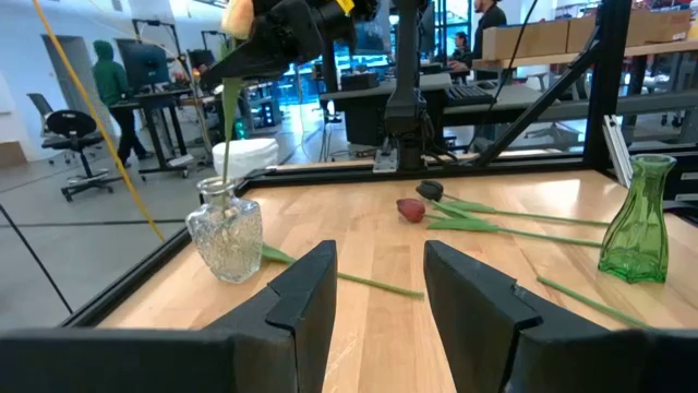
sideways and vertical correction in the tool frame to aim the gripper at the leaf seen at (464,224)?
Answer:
The in-plane displacement from the gripper axis to the leaf seen at (464,224) amounts to 15.4 cm to the right and 15.7 cm down.
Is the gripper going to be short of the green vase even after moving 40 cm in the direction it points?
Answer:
no
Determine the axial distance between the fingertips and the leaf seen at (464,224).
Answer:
The approach depth from the fingertips to the leaf seen at (464,224) is about 38.4 cm.
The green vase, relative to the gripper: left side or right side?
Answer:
The side of the gripper that the green vase is on is the right.
